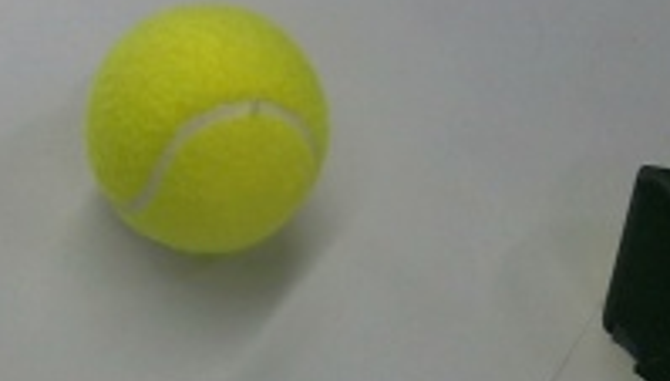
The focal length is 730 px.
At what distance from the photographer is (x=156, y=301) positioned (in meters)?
0.202

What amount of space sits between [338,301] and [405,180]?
0.056 meters

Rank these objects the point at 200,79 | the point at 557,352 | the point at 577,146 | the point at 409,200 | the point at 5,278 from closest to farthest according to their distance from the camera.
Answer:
1. the point at 200,79
2. the point at 5,278
3. the point at 557,352
4. the point at 409,200
5. the point at 577,146

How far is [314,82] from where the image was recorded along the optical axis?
19.5cm

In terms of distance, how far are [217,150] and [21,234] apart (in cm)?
7.5

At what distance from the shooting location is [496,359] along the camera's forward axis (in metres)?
0.218

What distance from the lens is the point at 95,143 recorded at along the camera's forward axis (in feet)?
0.597

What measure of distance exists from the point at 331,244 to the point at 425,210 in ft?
0.121

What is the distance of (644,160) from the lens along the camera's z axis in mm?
288

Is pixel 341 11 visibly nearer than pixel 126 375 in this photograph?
No

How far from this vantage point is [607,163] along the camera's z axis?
282 millimetres

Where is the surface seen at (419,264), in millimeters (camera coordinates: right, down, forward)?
(26, 24, 233)

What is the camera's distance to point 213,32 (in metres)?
0.178

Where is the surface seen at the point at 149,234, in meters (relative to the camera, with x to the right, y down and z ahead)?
(-0.049, 0.011, 0.188)

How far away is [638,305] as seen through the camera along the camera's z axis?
0.094 m

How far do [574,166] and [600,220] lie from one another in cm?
2.4

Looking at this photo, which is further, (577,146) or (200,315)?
(577,146)

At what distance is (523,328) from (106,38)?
0.174 meters

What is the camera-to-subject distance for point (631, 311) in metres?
0.095

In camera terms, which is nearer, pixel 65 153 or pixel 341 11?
pixel 65 153

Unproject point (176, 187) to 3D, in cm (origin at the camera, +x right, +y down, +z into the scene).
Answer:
(-3.8, -0.1, 17.4)

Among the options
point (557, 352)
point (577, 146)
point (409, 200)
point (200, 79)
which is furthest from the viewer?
point (577, 146)
